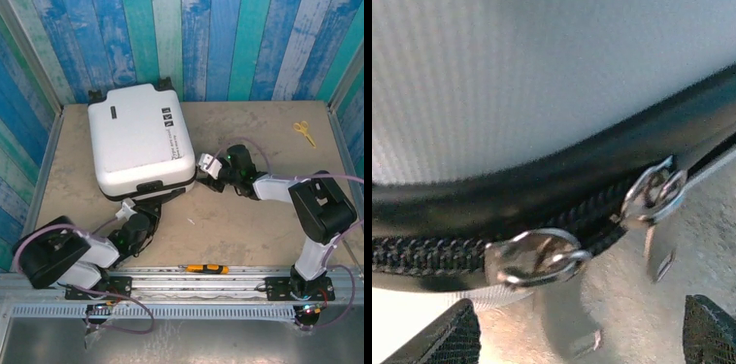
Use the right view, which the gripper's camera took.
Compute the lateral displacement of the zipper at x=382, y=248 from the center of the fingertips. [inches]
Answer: 1.6 left
